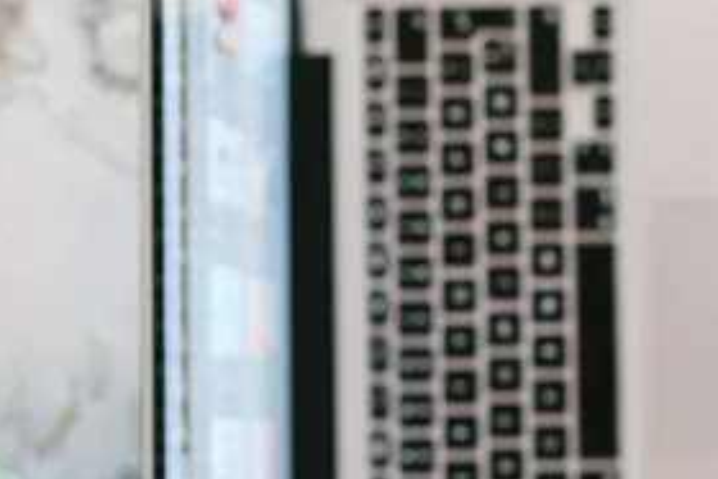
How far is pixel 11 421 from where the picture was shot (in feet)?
3.10

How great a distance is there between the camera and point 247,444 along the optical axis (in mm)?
804

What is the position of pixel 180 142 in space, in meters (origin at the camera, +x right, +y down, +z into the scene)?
(-0.09, -0.05, 0.73)

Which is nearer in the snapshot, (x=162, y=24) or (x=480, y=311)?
(x=162, y=24)

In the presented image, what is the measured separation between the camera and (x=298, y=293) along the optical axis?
870 mm

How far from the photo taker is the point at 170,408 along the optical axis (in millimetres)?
706

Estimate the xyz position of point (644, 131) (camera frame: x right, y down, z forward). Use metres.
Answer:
(0.17, -0.06, 0.83)

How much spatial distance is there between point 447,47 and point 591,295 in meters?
0.17

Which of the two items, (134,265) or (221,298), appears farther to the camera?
(134,265)

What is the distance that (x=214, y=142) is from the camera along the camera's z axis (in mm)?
769

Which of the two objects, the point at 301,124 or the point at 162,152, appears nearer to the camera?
the point at 162,152

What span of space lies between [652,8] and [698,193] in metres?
0.11

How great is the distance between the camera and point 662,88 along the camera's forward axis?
0.83m

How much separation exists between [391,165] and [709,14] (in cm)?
21

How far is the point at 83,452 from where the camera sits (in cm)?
94

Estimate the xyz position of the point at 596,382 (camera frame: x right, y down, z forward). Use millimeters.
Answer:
(139, 84, 834)

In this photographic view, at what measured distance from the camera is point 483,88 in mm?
842

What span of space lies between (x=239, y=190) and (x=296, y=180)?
2.8 inches

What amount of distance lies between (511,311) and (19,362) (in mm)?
327

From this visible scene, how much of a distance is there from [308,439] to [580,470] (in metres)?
0.16

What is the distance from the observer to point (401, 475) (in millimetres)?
846
